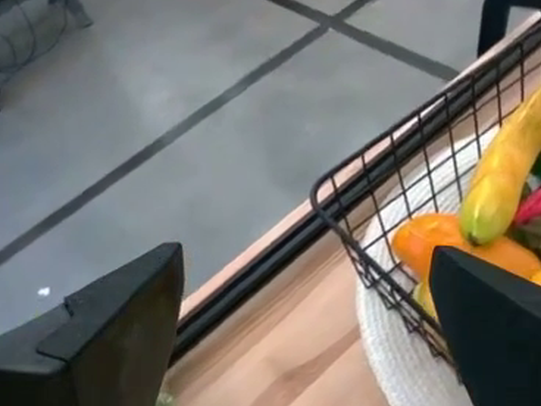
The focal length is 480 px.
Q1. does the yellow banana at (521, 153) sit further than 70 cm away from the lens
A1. No.

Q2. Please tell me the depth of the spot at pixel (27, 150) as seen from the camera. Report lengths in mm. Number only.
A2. 2190

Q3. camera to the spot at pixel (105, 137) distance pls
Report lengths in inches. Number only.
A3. 82.8

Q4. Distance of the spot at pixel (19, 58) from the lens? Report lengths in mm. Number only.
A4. 2742

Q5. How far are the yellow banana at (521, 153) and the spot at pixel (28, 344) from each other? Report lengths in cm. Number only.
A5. 39.0

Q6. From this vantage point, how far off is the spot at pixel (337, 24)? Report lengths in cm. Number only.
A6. 220.4

